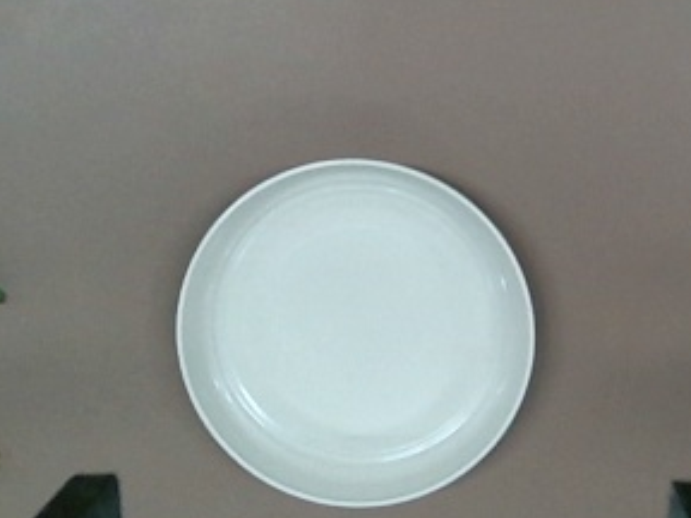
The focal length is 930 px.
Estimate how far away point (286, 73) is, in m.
0.52
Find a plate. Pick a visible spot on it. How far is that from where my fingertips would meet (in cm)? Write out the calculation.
Where the fingertips would meet: at (403, 502), depth ≈ 16.4 cm
Plate: at (353, 317), depth ≈ 53.2 cm
Forward = object depth - fingertip depth = 53.2 - 16.4 = 36.8 cm
Right of the fingertips ≈ -5.2 cm
Down from the fingertips ≈ 2.8 cm
Total distance = sqrt(forward^2 + right^2 + down^2) = sqrt(36.8^2 + (-5.2)^2 + 2.8^2) = 37.3 cm
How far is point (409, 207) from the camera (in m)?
0.52
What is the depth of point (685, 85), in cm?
51.7
